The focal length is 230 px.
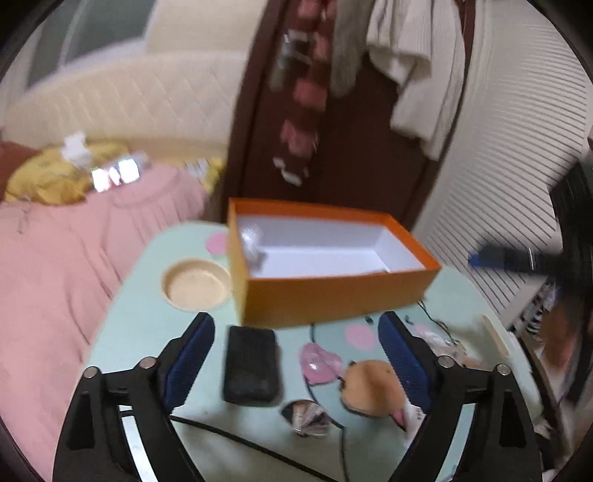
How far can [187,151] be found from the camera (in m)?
0.687

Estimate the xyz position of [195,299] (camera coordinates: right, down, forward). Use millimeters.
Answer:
(-105, 49, 218)

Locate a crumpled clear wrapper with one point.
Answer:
(252, 241)

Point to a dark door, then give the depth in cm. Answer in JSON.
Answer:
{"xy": [352, 111], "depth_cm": 64.3}

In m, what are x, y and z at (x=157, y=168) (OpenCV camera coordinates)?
(-0.450, -0.271, 0.607)

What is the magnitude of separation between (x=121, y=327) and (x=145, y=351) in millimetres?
36

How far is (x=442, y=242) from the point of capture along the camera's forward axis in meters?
0.767

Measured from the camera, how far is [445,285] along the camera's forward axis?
1.146 feet

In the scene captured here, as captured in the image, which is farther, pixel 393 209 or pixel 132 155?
pixel 393 209

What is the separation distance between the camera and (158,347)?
15.4 cm

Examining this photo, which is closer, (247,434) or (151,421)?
(151,421)

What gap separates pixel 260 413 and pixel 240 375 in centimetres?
3.8

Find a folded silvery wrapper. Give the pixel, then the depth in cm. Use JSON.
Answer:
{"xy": [306, 417], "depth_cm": 12.4}

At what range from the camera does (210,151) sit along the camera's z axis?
2.303 feet

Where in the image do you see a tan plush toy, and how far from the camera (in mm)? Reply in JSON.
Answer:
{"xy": [373, 389], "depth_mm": 140}

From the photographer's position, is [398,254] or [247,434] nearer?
[247,434]

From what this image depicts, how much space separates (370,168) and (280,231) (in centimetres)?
63.3

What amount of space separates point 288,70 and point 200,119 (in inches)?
13.22

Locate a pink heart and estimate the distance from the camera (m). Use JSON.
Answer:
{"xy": [320, 362], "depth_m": 0.172}

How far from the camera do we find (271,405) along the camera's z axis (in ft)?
0.471

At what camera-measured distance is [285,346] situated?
19.3 cm

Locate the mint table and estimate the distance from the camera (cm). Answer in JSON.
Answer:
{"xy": [148, 319], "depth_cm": 17.2}

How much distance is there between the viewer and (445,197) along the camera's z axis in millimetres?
762
